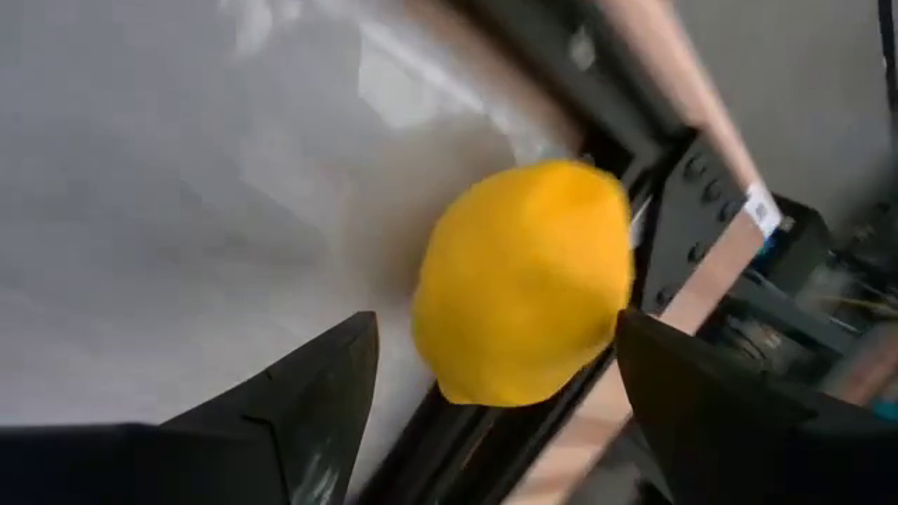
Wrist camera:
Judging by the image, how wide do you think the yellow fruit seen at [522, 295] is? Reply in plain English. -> Looks like 52 mm.
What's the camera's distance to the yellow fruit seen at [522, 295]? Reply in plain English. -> About 101 mm from the camera.
